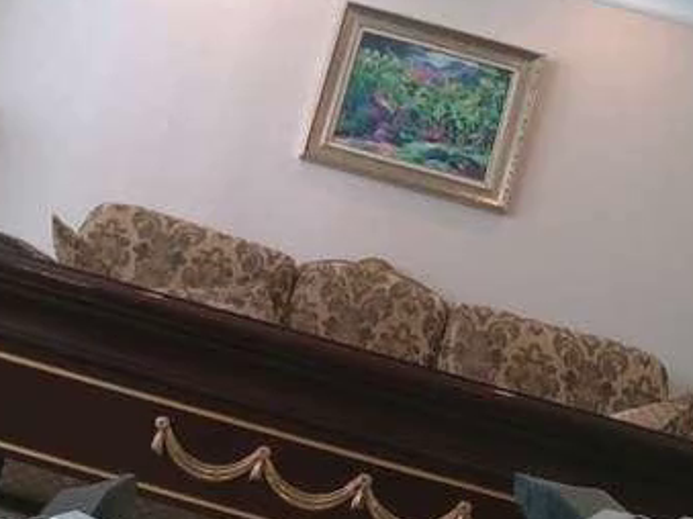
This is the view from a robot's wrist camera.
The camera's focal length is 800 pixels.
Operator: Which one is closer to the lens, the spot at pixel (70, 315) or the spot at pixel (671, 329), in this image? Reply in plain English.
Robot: For the spot at pixel (70, 315) versus the spot at pixel (671, 329), closer to the camera is the spot at pixel (70, 315).
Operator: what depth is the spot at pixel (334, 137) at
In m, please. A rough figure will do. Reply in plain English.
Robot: The distance from the camera to the spot at pixel (334, 137) is 3.1 m.
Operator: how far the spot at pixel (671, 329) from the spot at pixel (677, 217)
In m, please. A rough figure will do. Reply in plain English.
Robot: The estimated distance from the spot at pixel (677, 217) to the spot at pixel (671, 329) is 0.4 m.
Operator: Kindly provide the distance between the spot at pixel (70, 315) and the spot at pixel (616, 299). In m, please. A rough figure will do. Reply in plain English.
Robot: The direct distance between the spot at pixel (70, 315) and the spot at pixel (616, 299) works out to 2.5 m.
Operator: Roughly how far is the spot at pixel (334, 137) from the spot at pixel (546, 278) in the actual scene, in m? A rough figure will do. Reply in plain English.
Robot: The spot at pixel (334, 137) and the spot at pixel (546, 278) are 0.9 m apart.
